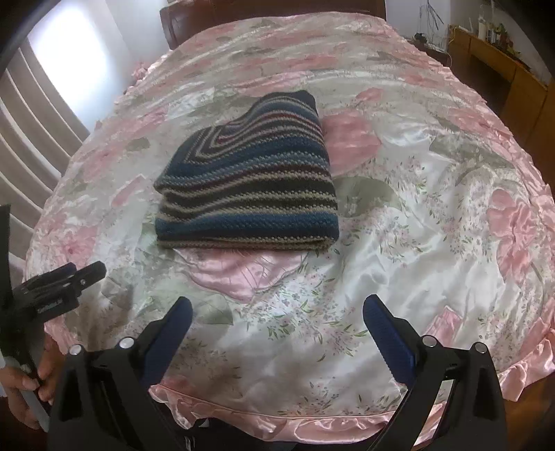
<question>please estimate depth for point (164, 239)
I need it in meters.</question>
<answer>0.269 meters</answer>
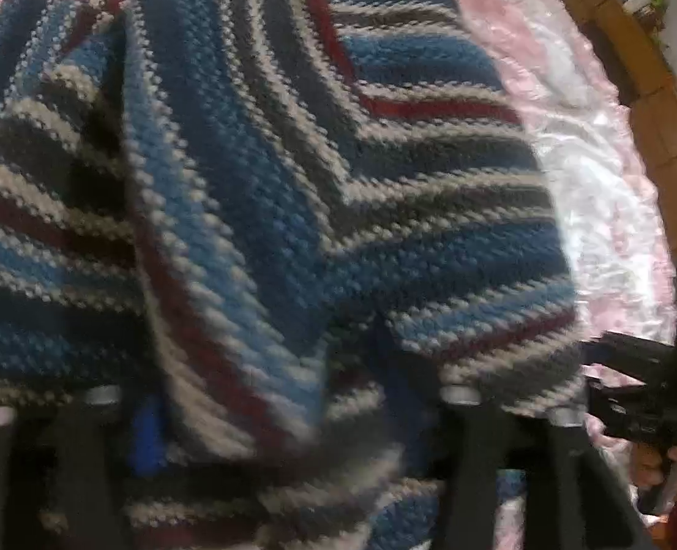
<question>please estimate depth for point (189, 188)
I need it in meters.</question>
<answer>0.098 meters</answer>
